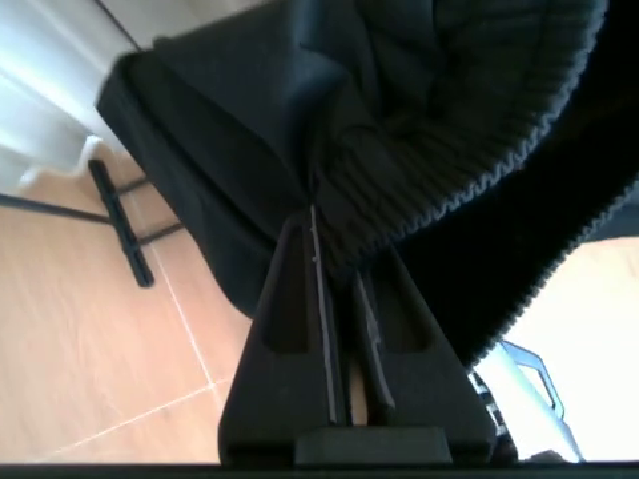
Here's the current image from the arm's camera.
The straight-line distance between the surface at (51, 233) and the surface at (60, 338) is 0.31 m.
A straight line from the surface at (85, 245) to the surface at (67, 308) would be 0.19 m long.
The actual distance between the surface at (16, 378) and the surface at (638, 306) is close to 1.78 m.
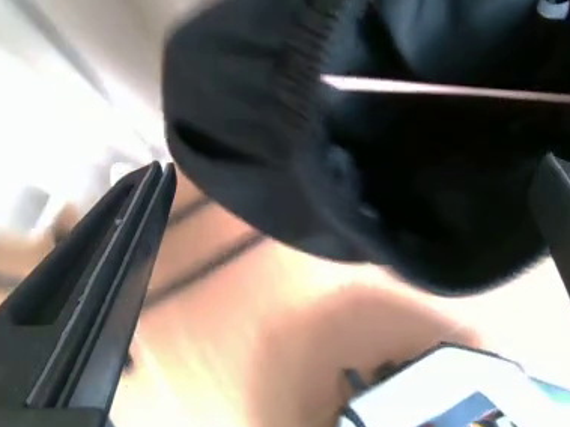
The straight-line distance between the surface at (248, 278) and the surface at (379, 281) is 0.34 m.
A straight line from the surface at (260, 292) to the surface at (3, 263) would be 0.68 m long.
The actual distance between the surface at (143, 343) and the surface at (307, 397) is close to 0.43 m.
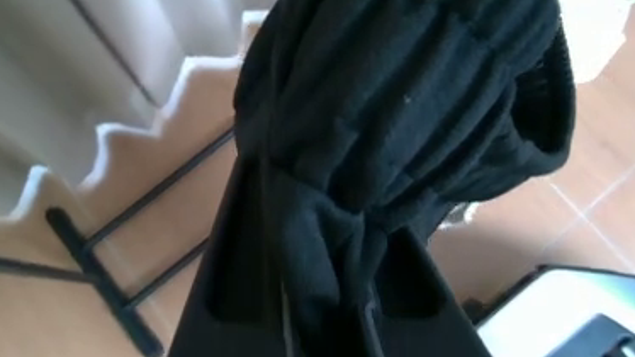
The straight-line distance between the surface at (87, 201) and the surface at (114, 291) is 0.22 m.
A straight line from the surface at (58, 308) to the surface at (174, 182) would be 0.38 m long.
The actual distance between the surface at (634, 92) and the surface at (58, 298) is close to 1.38 m.
